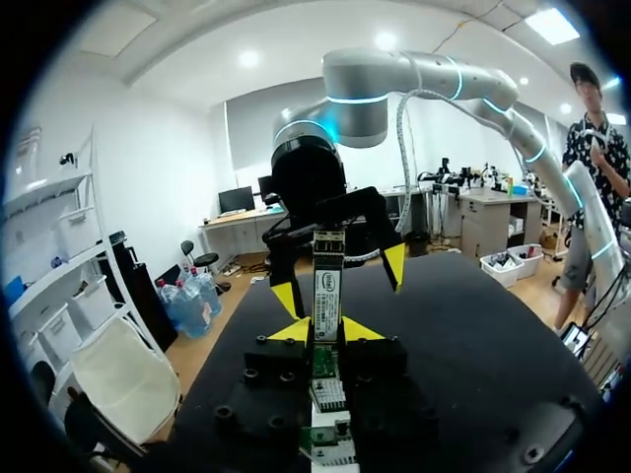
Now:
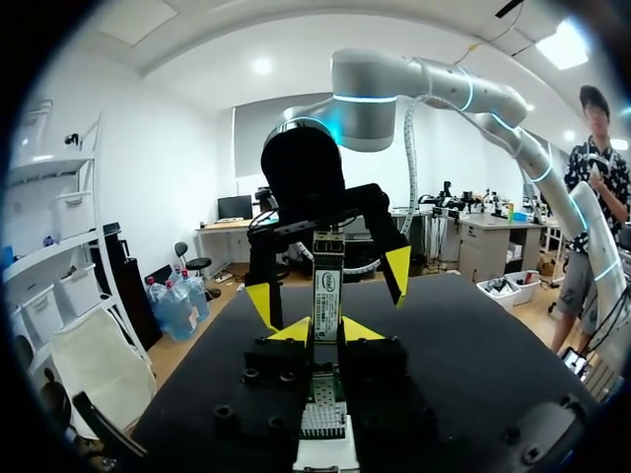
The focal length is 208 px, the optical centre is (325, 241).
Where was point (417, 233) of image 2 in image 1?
[418, 210]
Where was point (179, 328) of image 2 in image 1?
[194, 325]
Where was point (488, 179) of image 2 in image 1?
[486, 154]
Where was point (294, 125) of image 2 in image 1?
[297, 143]
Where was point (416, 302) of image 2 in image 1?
[419, 281]
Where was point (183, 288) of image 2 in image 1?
[194, 285]
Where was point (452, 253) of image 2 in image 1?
[454, 229]
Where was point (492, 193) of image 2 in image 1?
[491, 167]
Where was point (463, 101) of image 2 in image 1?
[453, 91]
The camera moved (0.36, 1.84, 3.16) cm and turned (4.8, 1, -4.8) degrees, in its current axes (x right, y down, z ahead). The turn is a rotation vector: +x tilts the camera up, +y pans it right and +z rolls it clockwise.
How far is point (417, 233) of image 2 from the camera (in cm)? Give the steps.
Match in image 1: (418, 210)
Lens distortion: too large to triangulate
Estimated depth ≈ 260.8 cm
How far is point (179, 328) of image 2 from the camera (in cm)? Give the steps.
Match in image 1: (194, 325)
Lens distortion: too large to triangulate
Estimated depth ≈ 127.9 cm
